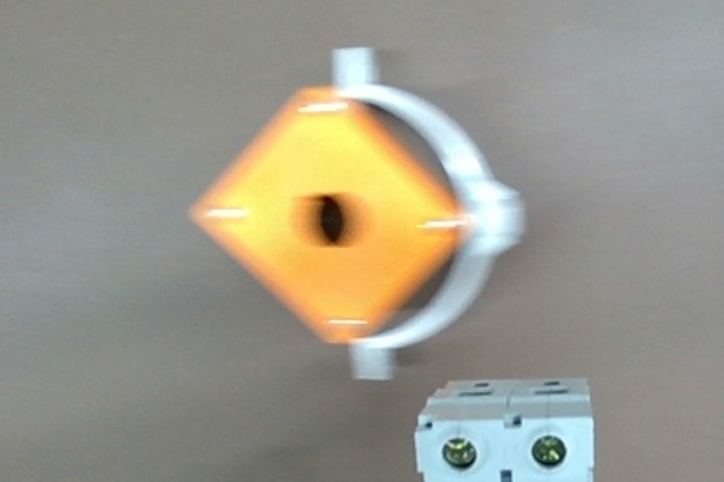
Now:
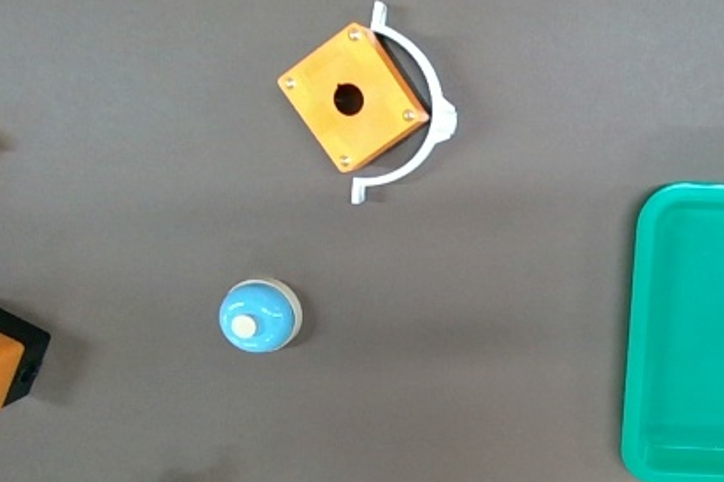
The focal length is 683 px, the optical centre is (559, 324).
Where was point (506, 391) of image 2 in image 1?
out of view
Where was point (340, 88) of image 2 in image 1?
[309, 205]
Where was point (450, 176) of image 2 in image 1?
[517, 301]
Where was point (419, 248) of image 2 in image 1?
hidden
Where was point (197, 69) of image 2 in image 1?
[83, 219]
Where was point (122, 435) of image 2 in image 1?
out of view
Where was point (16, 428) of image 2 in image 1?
out of view
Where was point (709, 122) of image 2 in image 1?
out of view
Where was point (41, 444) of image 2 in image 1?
out of view
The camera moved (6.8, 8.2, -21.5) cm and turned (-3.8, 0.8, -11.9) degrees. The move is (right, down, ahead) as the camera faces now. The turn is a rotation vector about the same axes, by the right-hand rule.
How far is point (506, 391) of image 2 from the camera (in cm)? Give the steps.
In image 1: out of view, so can't triangulate
Depth ≈ 60.7 cm
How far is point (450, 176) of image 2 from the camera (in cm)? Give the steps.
In image 1: (517, 301)
Lens distortion: small
Without the rotation = (517, 301) rotated by (3.8, -0.8, 11.9) degrees = (518, 247)
Disparity in y = 247 − 176 = 71 px
Pixels from centre = 247 − 324 = -77 px
Depth = (focal length × move down − pixels from centre × move ahead) ÷ disparity = (683 × 8.2 − (-77) × (-21.5)) ÷ 71 = (5600.6 − 1655.5) ÷ 71 = 3945.1 ÷ 71 = 55.6 cm
